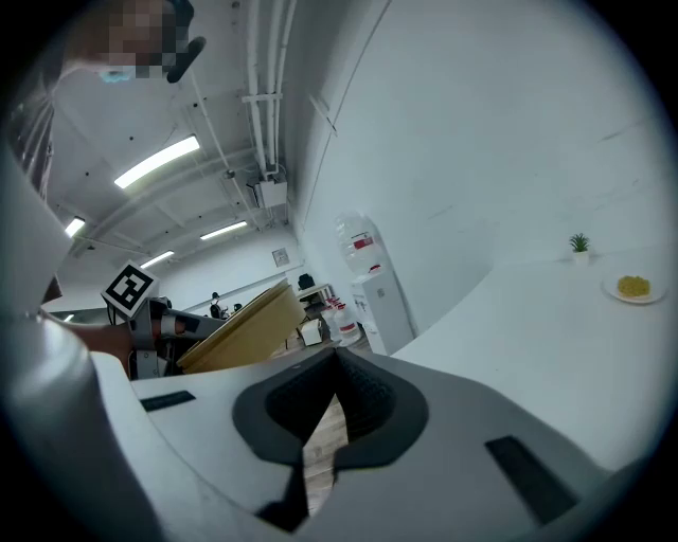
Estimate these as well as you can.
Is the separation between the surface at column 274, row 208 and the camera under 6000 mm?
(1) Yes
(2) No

1

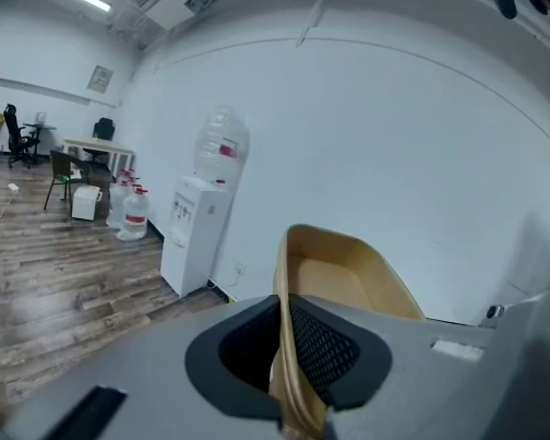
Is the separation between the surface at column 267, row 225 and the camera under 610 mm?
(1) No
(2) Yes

1

